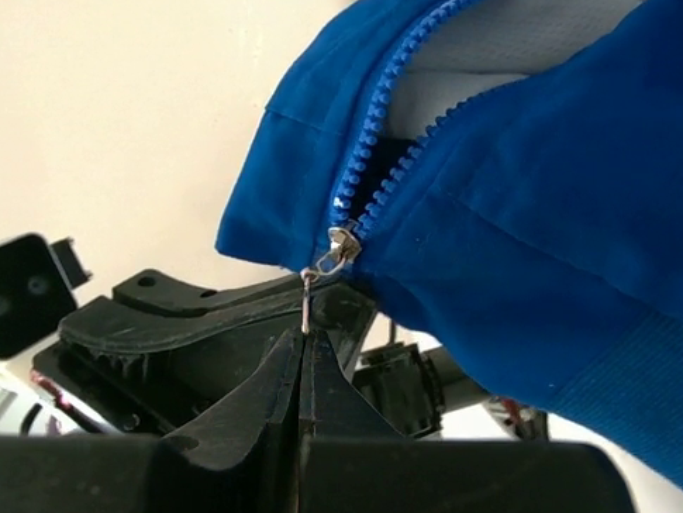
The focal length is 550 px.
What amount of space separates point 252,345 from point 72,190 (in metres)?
0.63

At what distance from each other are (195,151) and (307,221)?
59.4cm

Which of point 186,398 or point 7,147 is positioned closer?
point 186,398

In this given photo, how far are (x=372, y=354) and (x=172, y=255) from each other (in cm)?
37.6

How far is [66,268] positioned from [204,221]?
1.672 feet

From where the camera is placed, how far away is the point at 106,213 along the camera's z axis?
0.72 metres

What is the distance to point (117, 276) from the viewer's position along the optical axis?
749 millimetres

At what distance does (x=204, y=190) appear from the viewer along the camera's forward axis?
2.423ft

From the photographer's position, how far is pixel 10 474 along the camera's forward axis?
0.03 m

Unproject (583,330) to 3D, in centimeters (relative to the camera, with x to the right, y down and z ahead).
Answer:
(5.9, 1.8, 13.5)

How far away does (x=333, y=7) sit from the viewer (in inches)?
27.67

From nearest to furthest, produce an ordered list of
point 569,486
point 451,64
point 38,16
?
point 569,486 < point 451,64 < point 38,16

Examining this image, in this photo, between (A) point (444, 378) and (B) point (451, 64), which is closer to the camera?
(B) point (451, 64)

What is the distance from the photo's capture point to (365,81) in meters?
0.16

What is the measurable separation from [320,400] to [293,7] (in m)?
0.69

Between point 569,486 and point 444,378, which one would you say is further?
point 444,378

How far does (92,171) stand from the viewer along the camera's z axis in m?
0.71

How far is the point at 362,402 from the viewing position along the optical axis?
9.2 centimetres

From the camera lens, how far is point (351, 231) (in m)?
0.16

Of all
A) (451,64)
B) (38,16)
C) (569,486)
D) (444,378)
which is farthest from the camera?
(38,16)

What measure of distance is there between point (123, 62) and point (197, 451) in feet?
2.33

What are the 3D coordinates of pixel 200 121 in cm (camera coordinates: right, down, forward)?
(-18.2, -17.4, 71.4)

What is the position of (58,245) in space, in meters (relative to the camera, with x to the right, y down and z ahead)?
(-0.127, -0.005, 0.243)
